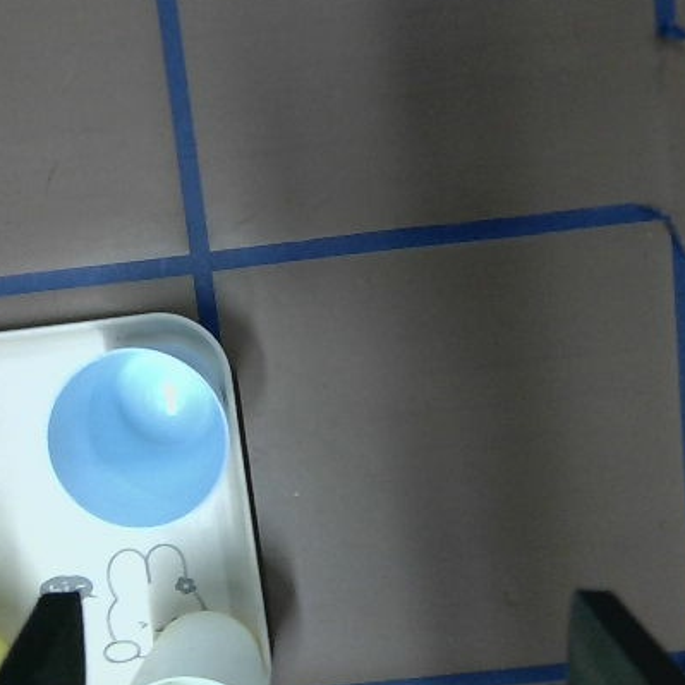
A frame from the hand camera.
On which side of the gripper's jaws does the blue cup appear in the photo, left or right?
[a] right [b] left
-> [b] left
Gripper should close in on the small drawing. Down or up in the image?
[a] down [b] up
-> [a] down
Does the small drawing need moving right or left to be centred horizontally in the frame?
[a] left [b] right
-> [b] right
